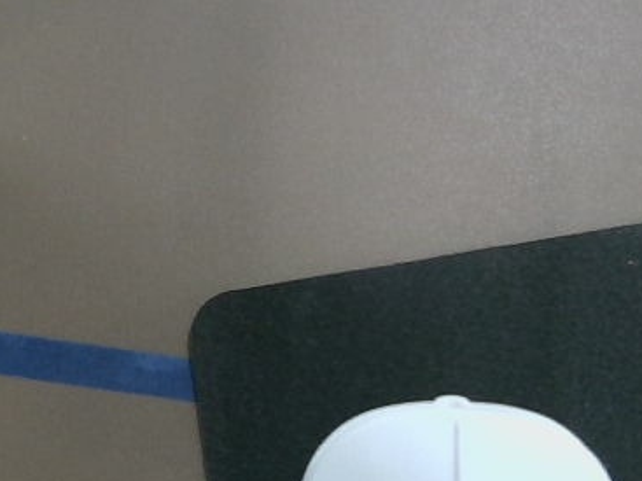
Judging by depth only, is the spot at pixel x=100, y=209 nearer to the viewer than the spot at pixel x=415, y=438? No
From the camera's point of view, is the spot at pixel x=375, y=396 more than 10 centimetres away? Yes
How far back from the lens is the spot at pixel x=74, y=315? I'd say 19.6 centimetres.
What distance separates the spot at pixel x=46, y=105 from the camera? About 21.0 centimetres.
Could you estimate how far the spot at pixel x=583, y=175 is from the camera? Around 21.1 centimetres.
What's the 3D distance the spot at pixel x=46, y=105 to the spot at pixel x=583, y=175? Just about 13.9 centimetres.
